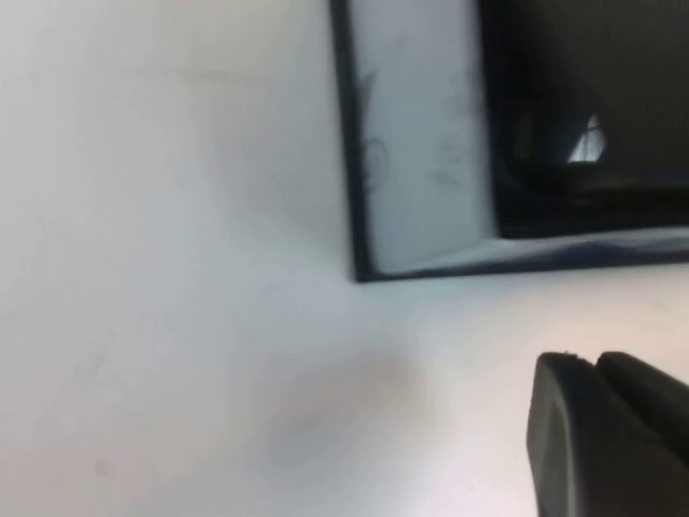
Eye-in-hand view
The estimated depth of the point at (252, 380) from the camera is 0.148 m.
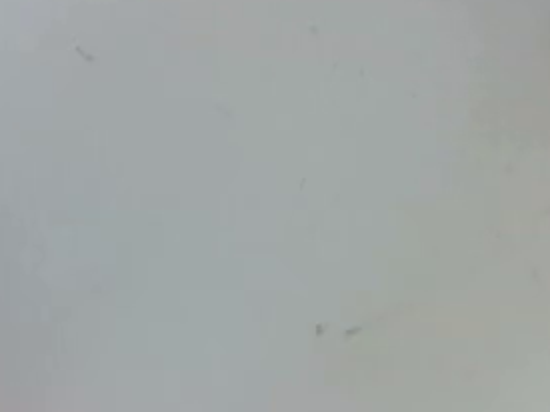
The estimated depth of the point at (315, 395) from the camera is 0.404 m.
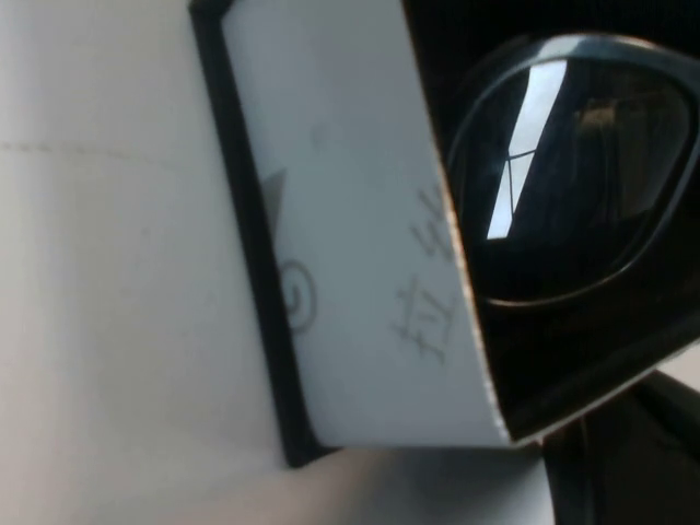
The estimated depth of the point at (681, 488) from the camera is 0.075 m.
